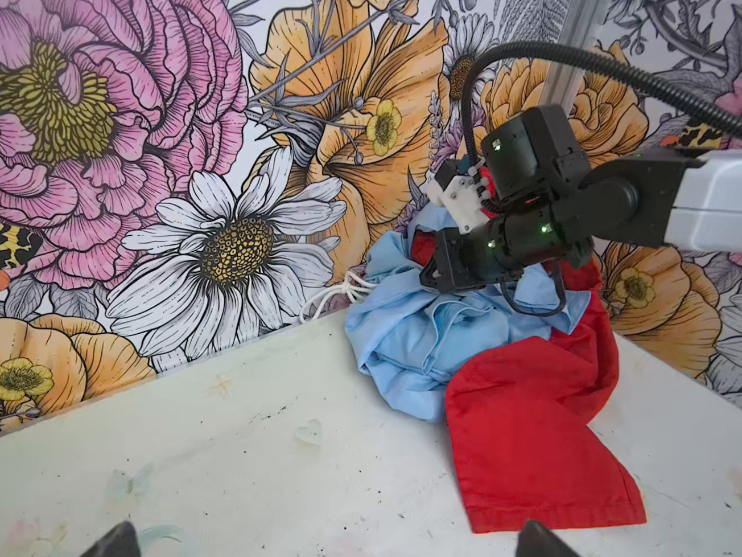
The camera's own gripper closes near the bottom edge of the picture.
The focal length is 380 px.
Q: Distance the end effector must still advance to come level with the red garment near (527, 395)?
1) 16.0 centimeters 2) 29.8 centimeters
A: 2) 29.8 centimeters
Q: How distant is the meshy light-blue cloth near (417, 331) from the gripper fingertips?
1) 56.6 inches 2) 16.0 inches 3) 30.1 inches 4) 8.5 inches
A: 2) 16.0 inches
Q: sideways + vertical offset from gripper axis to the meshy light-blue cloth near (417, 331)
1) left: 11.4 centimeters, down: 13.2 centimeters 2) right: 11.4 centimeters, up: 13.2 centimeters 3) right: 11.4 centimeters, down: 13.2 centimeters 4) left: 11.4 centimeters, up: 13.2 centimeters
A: 3) right: 11.4 centimeters, down: 13.2 centimeters
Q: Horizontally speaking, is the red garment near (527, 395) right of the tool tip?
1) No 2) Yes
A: 2) Yes
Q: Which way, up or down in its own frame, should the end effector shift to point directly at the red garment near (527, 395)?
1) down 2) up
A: 1) down
